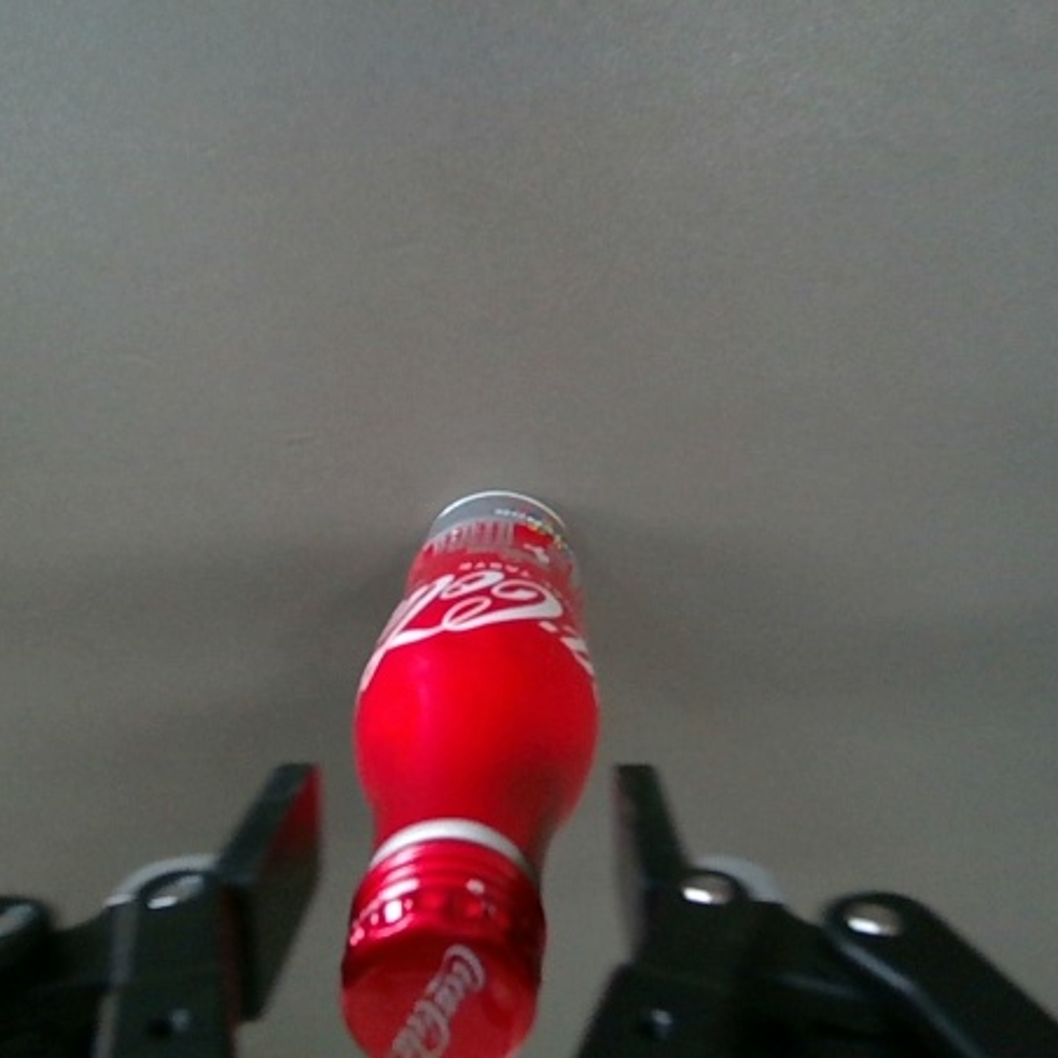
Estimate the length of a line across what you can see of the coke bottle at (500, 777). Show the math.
Physical size ≈ 4.0 cm
Edges: (359, 770), (583, 782)
Size in the image = √((583 − 359)² + (782 − 770)²) = 224 px
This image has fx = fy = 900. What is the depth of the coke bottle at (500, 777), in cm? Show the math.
Depth = focal length × physical size ÷ size in the image = 900 × 4.0 ÷ 224 = 16.1 cm
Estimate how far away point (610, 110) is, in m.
0.263
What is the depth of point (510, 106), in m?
0.263
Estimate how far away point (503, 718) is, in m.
0.156
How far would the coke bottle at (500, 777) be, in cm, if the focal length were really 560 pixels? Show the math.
Depth = focal length × physical size ÷ size in the image = 560 × 4.0 ÷ 224 = 10.0 cm
